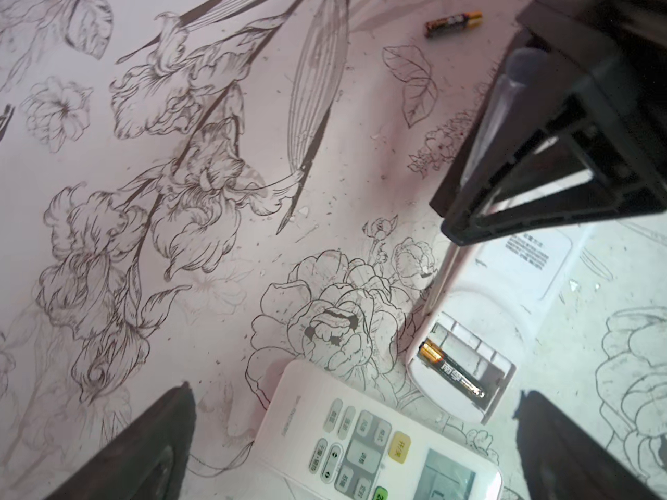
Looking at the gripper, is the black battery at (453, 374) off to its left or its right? Right, that's it.
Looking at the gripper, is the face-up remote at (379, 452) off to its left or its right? Right, that's it.
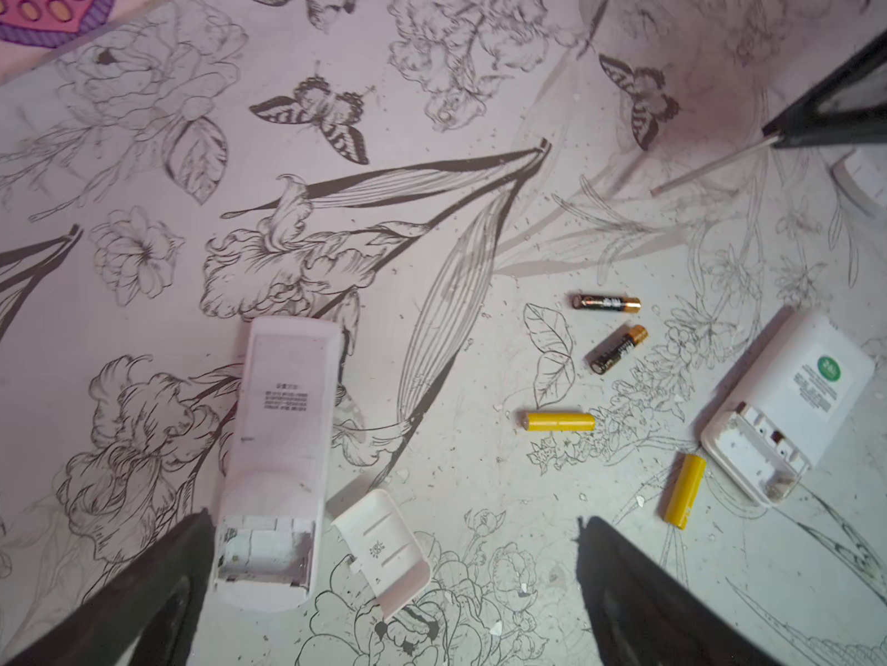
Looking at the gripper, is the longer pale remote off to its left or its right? Left, that's it.
